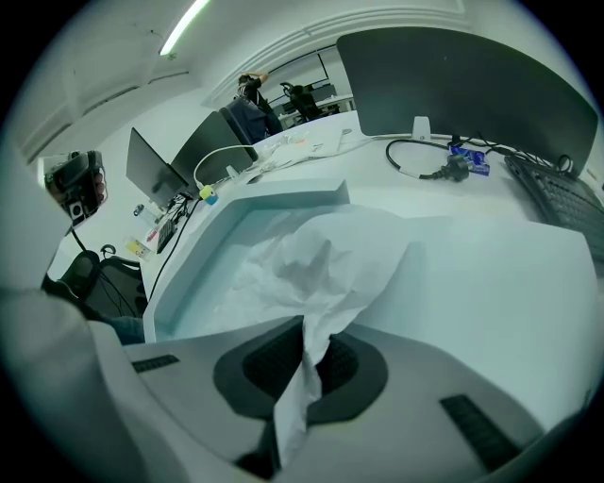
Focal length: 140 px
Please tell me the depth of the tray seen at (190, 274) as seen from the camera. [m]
around 0.205 m

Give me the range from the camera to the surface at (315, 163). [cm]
around 32.0 cm

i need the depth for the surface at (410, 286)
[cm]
around 10.8 cm

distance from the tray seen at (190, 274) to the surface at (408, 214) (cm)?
around 33.9 cm

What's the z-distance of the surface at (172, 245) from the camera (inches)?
around 17.6 in

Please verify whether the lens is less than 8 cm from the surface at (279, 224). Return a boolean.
false

